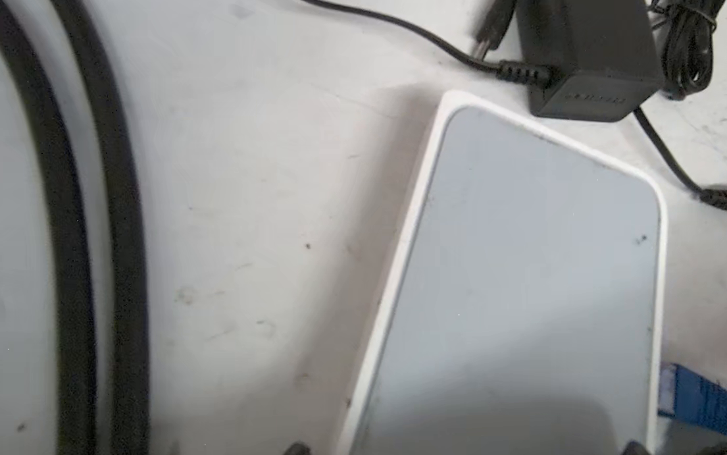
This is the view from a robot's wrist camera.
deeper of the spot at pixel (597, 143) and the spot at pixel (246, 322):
spot at pixel (597, 143)
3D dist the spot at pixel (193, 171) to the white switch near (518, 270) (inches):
3.2
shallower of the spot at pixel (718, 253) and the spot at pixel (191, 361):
spot at pixel (191, 361)
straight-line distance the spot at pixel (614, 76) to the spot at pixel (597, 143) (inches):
1.1
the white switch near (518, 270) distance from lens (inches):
3.8
